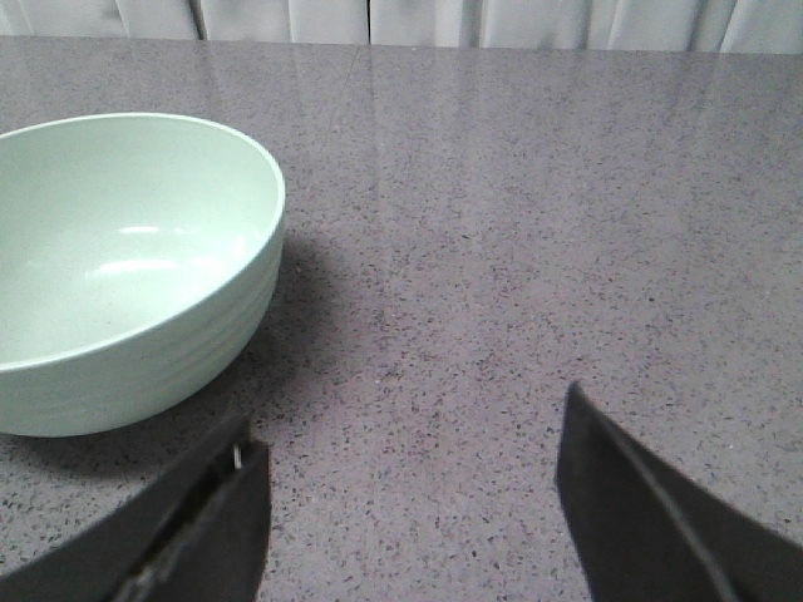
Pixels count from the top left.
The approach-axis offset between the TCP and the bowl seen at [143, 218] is 0.278 m.
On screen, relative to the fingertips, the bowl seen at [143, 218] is higher.
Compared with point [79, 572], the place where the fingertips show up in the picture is higher.
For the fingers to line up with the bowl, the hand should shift 0.160 m left.
